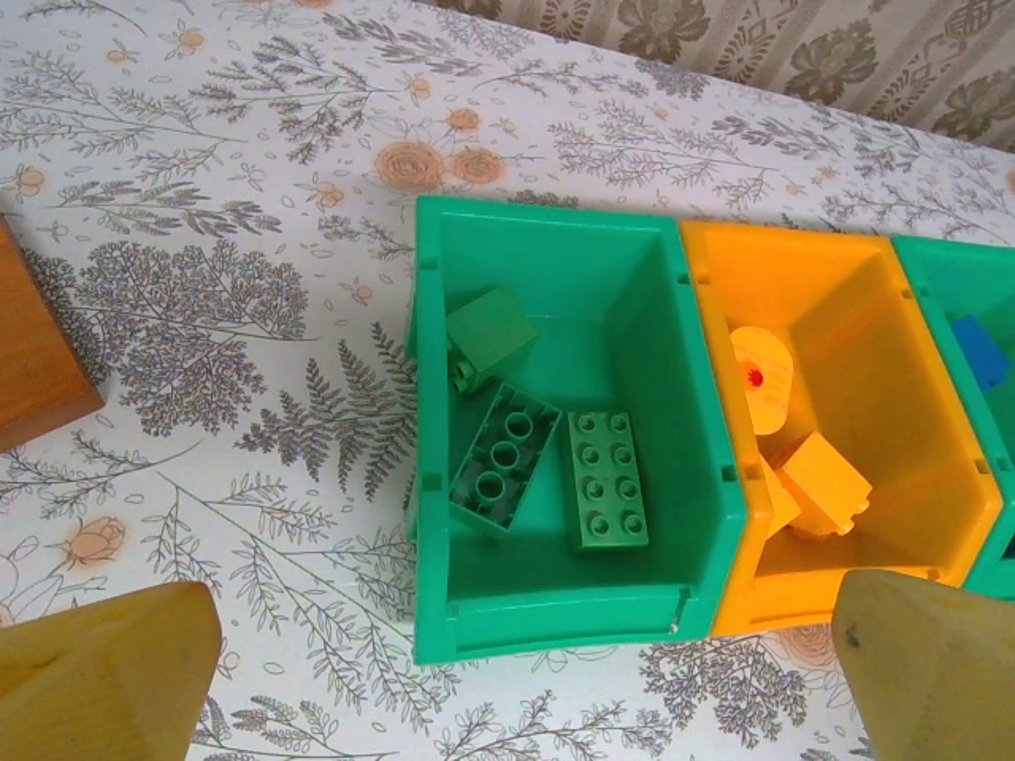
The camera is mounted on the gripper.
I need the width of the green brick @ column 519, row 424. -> 0.030 m.
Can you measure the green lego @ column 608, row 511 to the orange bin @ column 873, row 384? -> 0.155 m.
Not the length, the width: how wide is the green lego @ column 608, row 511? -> 0.031 m.
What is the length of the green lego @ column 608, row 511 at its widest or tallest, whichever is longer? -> 0.063 m.
